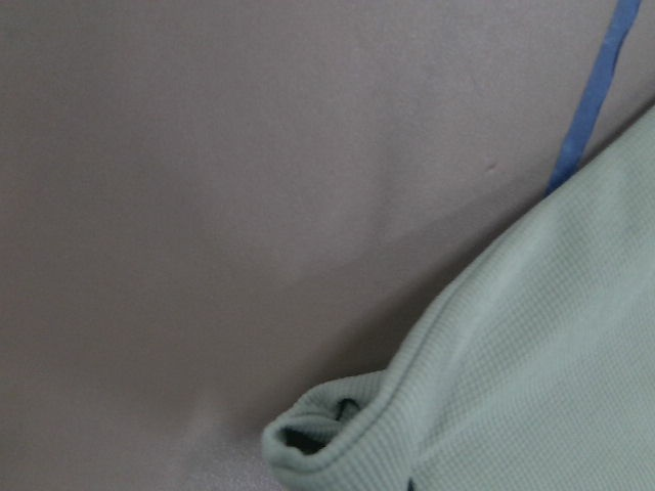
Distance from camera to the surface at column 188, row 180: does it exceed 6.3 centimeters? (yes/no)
yes

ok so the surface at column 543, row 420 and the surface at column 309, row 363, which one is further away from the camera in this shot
the surface at column 543, row 420

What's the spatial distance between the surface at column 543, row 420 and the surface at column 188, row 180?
15.5 centimeters

